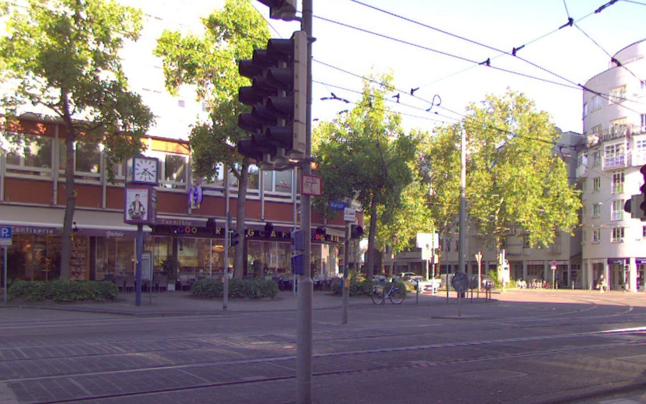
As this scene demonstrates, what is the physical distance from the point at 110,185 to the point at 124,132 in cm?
524

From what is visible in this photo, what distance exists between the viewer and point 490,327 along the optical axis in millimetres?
13019

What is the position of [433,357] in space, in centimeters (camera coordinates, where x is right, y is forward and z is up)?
(166, 844, -225)

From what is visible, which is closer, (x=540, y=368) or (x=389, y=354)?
(x=540, y=368)

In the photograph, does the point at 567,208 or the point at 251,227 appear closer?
the point at 251,227

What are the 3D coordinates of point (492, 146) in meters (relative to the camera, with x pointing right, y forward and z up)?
(21.27, 73.45, 6.57)

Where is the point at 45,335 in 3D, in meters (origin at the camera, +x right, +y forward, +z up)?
(-5.06, 9.85, -2.32)

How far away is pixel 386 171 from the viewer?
31483 millimetres

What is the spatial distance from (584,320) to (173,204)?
20819mm

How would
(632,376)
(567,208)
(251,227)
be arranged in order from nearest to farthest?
(632,376), (251,227), (567,208)

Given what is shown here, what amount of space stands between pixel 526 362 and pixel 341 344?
3.03m

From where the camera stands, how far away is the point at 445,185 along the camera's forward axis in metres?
66.9

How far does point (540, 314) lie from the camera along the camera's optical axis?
17170 millimetres

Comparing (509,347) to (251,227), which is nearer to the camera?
(509,347)

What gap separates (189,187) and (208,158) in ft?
14.0

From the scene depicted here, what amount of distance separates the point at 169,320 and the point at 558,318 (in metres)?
10.6

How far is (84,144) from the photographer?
2730 cm

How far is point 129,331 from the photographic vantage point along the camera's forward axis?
35.1 feet

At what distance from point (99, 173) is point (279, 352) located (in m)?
21.9

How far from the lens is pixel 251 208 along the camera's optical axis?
107 feet

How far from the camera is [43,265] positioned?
27.9 m

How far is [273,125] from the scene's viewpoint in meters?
5.21

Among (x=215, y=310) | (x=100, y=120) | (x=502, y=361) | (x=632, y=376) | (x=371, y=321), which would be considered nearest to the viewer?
(x=632, y=376)
